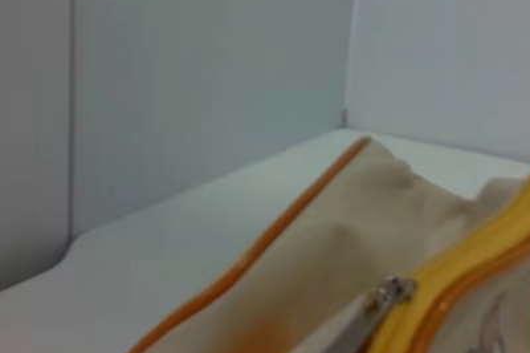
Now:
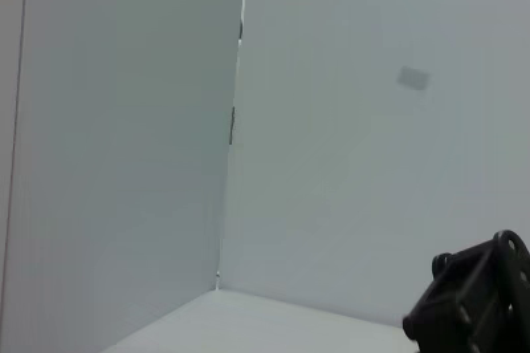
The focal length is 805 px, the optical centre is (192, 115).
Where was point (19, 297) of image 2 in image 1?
[93, 114]
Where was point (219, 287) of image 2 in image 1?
[347, 126]
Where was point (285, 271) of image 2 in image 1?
[424, 107]
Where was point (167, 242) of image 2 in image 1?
[281, 69]
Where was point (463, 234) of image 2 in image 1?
out of view
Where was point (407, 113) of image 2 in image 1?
out of view
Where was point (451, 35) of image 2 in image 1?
out of view
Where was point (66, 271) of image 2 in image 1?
[153, 89]
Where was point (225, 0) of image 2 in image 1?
out of view
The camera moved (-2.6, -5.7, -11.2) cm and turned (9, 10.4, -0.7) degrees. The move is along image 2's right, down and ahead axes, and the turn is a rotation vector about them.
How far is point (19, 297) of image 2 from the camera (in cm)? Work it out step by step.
Match in image 1: (93, 114)
Lens distortion: small
With the camera's turn undone = (93, 114) rotated by (-9, -10.4, 0.7) degrees = (-64, 242)
Disparity in x = -64 - 19 = -83 px
Pixels from centre = -64 - 192 = -256 px
Depth = (focal length * move right - pixels from centre * move ahead) / disparity = (805 * (-2.6) - (-256) * (-11.2)) / (-83) = (-2093 - 2867.2) / (-83) = -4960.2 / (-83) = 59.8 cm
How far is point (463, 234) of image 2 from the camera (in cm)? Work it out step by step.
Match in image 1: out of view, so can't triangulate
Estimated depth ≈ 84.9 cm
